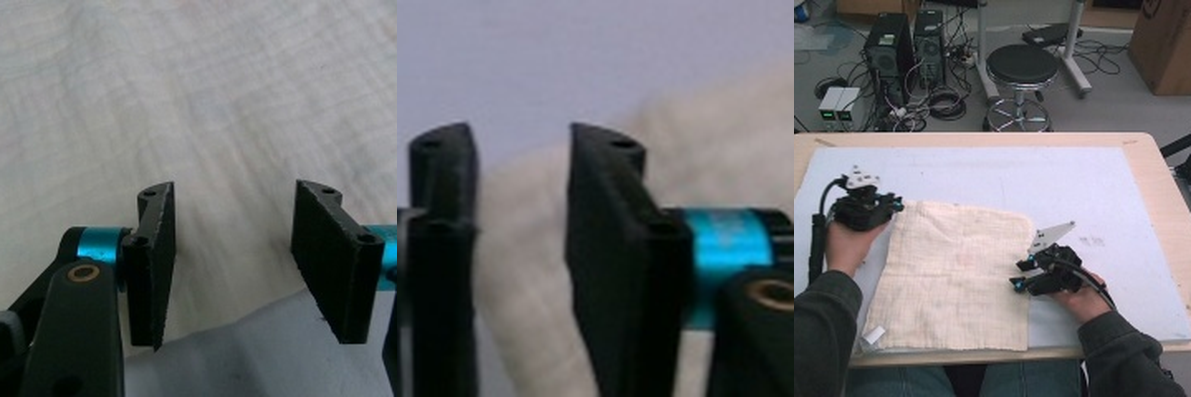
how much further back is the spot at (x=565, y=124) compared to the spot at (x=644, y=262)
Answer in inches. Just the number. 5.7
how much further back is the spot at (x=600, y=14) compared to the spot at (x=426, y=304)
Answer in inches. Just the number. 7.0
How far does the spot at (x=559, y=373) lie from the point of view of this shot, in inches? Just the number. 7.0
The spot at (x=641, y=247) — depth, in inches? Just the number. 3.1
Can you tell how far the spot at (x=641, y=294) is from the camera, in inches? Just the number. 3.2
